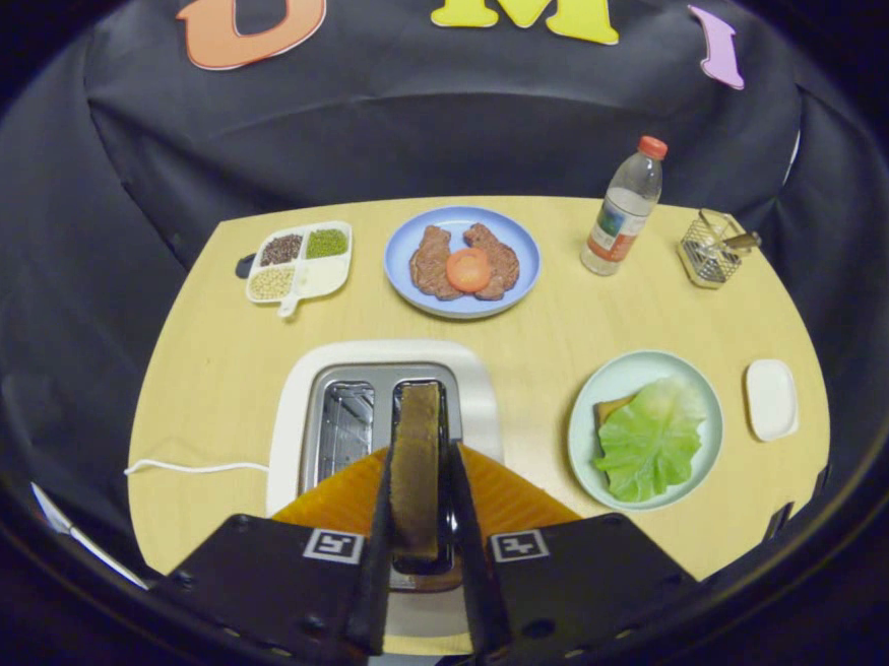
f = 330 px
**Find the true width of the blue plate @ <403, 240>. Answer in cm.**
That'd be about 21.1 cm.

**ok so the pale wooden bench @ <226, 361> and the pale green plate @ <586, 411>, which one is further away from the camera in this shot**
The pale wooden bench lies farther out.

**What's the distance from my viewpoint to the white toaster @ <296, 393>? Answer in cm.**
16.0 cm, roughly.

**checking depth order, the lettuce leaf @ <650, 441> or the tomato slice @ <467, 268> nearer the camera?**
The lettuce leaf, I think.

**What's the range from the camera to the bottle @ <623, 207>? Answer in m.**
The bottle @ <623, 207> sits about 0.323 m away.

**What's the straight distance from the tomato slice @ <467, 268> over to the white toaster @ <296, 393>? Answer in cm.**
Close to 29.5 cm.

